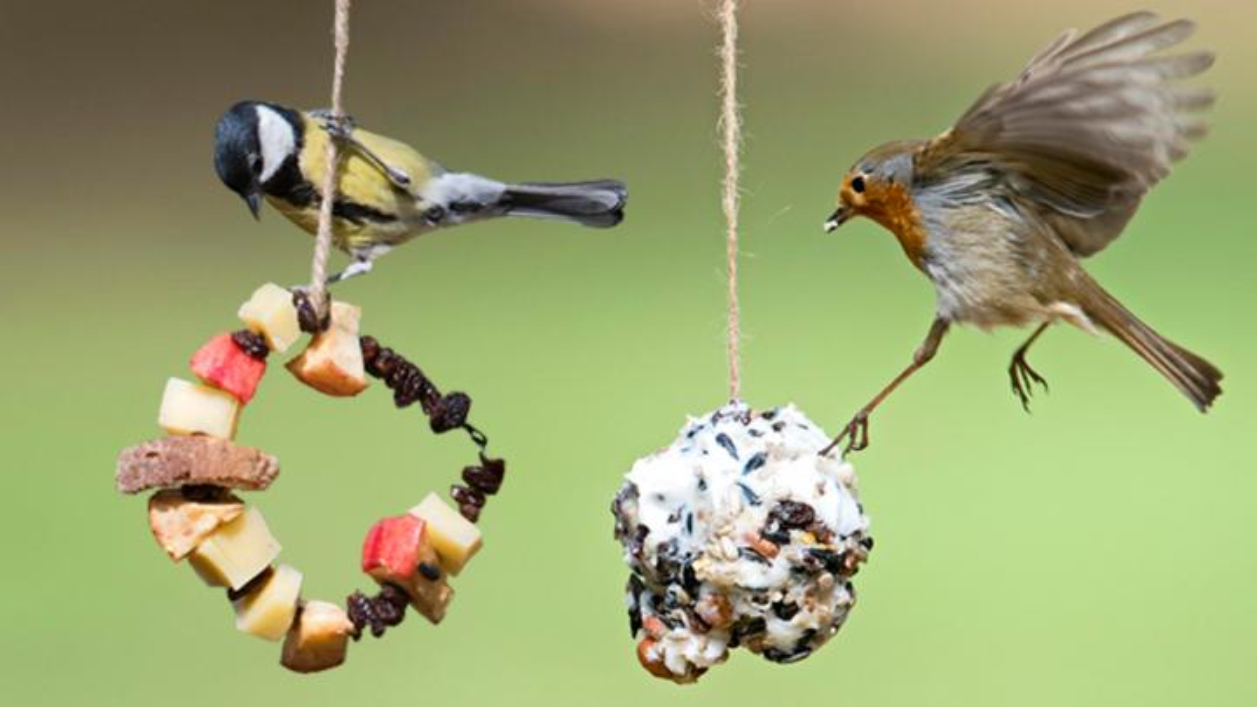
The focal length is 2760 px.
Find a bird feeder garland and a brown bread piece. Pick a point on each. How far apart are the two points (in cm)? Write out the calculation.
Bird feeder garland: pixel (229, 470), depth ≈ 91.6 cm
Brown bread piece: pixel (194, 465), depth ≈ 91.1 cm
Difference across the image ≈ 1.1 cm
Depth difference = 91.6 - 91.1 = 0.5 cm
Total distance = sqrt(difference across the image^2 + depth difference^2) = sqrt(1.1^2 + 0.5^2) = 1.2 cm
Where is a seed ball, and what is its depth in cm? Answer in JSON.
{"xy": [737, 543], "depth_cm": 91.0}
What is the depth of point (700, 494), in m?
0.92
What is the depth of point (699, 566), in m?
0.91
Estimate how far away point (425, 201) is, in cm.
97.9
